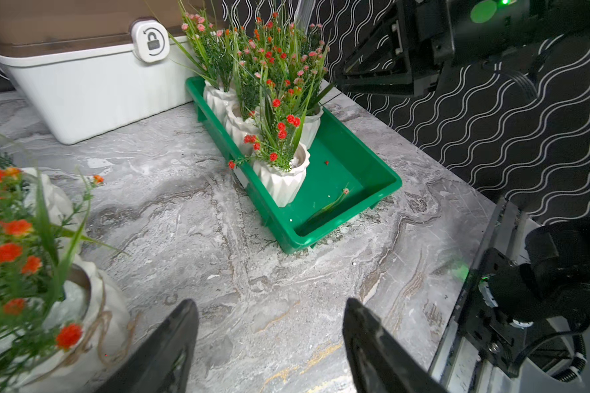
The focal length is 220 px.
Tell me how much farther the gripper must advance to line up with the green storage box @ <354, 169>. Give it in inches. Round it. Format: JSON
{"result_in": 14}
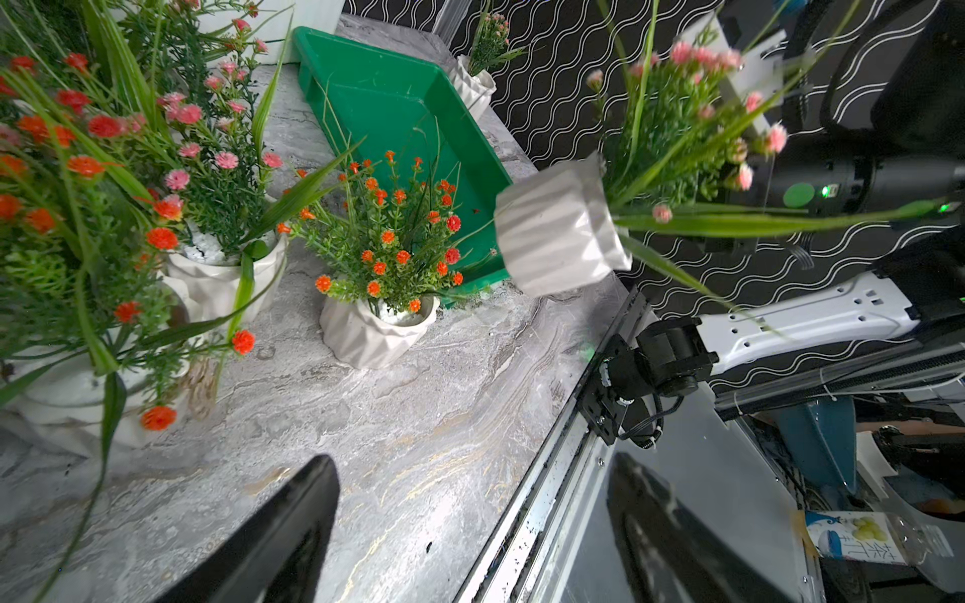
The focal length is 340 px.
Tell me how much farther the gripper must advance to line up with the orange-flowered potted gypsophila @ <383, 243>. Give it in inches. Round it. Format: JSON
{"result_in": 6}
